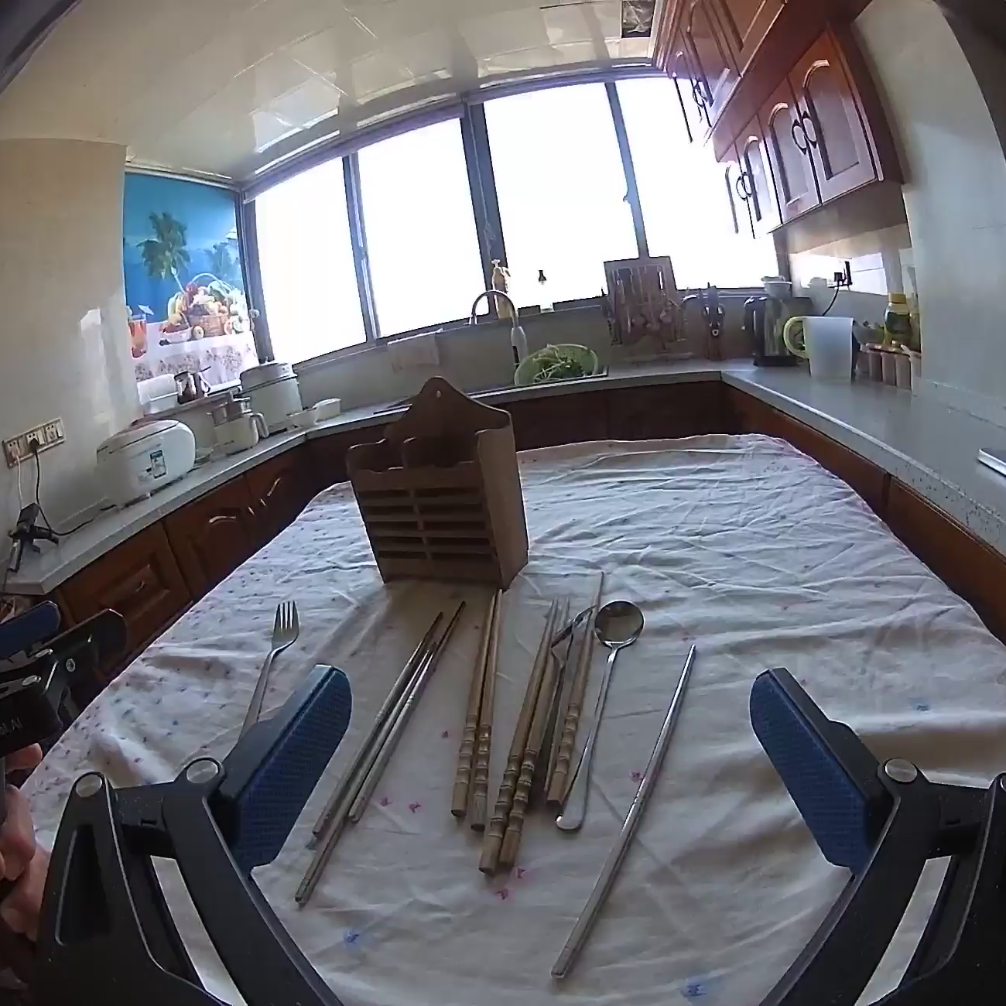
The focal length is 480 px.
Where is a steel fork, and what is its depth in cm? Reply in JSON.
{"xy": [272, 658], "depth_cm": 35.0}
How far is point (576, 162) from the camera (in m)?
1.687
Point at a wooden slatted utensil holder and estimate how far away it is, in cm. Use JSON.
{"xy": [443, 504], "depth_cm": 40.2}
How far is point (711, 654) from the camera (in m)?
0.295
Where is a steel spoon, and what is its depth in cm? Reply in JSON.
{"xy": [618, 624], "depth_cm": 32.7}
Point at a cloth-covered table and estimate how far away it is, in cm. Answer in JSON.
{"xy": [771, 542], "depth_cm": 41.3}
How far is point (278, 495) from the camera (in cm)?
139.1
